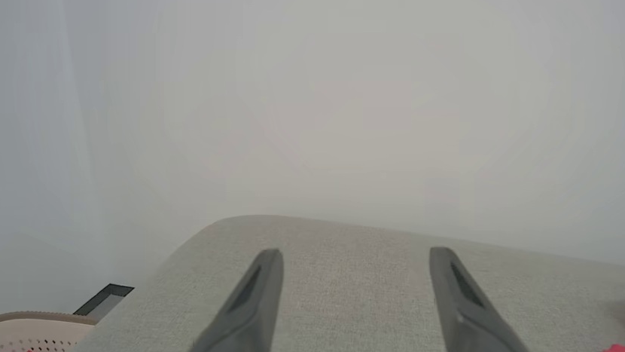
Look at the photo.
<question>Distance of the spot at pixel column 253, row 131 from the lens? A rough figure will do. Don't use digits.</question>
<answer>Seventy-one centimetres.</answer>
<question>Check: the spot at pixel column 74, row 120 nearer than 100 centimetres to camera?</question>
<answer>Yes.</answer>
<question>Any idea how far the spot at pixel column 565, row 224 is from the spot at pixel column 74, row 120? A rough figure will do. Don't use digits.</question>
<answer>Ninety-six centimetres.</answer>
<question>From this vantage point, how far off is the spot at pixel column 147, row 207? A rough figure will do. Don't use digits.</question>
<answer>Eighty-two centimetres.</answer>
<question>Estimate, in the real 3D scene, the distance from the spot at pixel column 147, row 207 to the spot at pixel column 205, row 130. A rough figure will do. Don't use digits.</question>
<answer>Twenty-three centimetres.</answer>
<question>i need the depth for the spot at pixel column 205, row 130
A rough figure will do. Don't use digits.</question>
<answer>Seventy-three centimetres.</answer>
